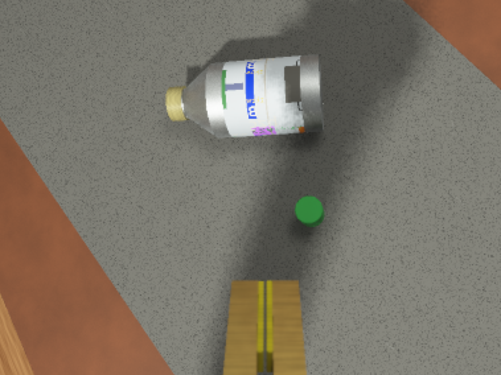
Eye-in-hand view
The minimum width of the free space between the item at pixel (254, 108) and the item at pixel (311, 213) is 0.055 meters.
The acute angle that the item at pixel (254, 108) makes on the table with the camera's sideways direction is 1°.
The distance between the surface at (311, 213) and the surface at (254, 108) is 0.095 meters.
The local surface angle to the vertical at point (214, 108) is 57°.
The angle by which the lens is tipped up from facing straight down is 15°.
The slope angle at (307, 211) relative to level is 0°.
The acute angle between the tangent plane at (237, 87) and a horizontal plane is 4°.
